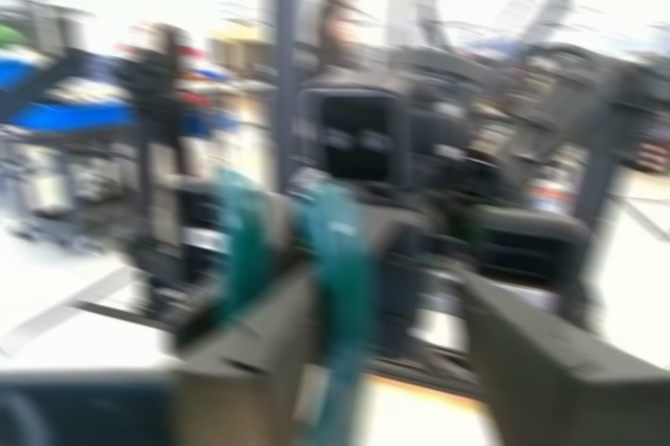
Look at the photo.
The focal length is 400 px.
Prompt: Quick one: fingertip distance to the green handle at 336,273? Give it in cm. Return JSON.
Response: {"value_cm": 1.9}

